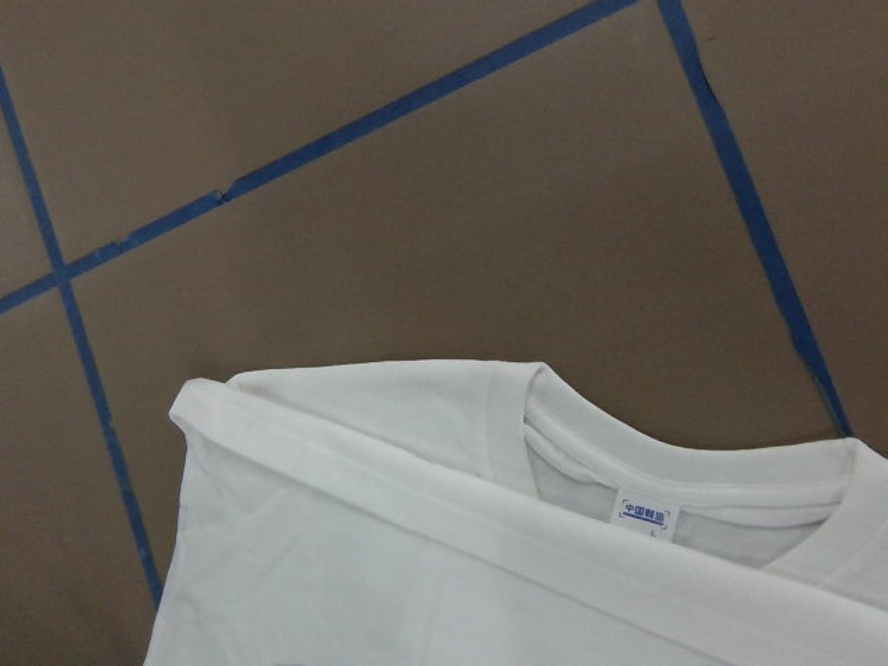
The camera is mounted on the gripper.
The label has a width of 1.9 centimeters.
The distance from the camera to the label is 31.7 centimeters.
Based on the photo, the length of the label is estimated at 3.0 centimeters.
